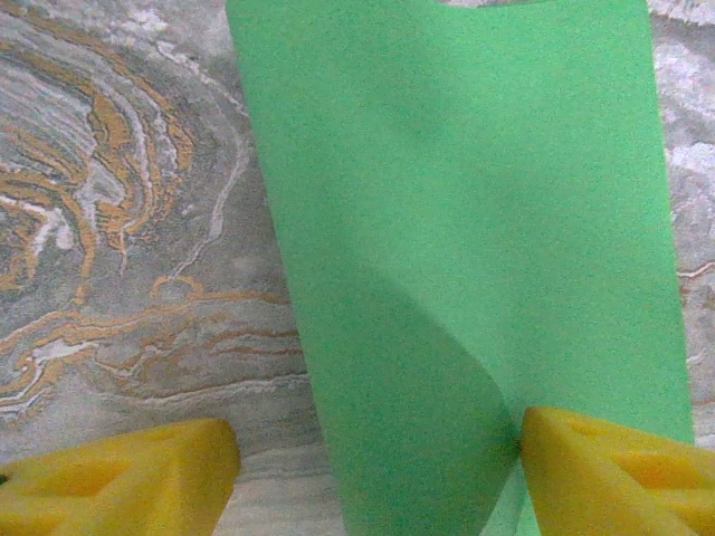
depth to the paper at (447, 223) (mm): 88
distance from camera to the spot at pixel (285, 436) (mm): 93
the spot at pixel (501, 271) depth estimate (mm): 93
